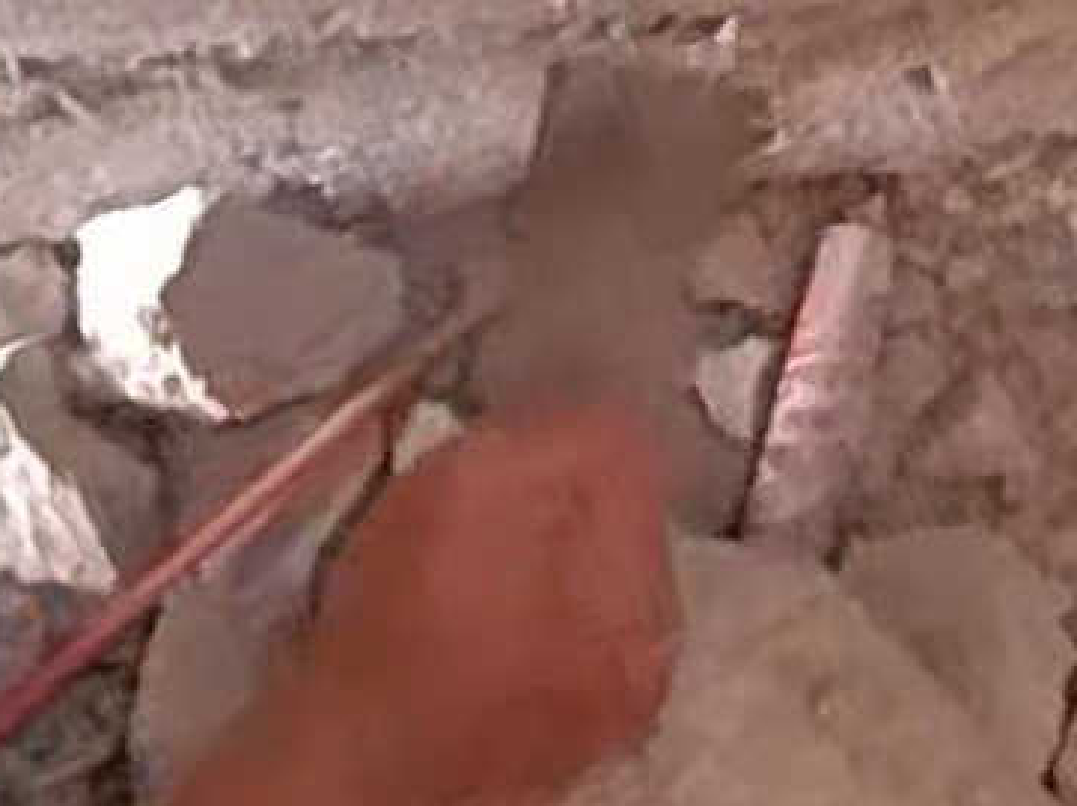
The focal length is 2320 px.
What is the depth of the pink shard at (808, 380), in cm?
69.6
